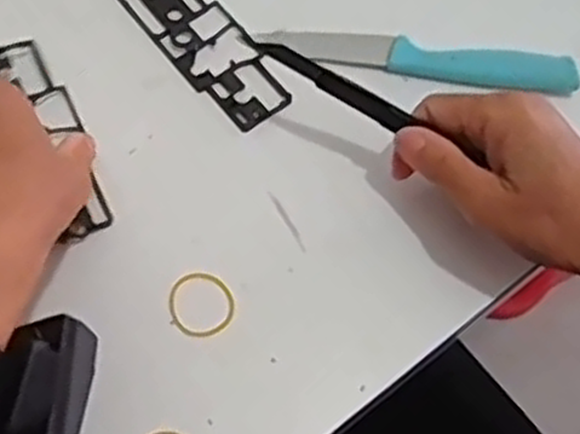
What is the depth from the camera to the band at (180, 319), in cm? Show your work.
Edge pixels: (167, 305), (236, 305)
True size across the view ≈ 3.3 cm
Size in pixels = 236 - 167 = 69 px
Focal length ≈ 860 px
Distance = focal length · true size / size in pixels = 860 · 3.3 / 69 = 41.1 cm
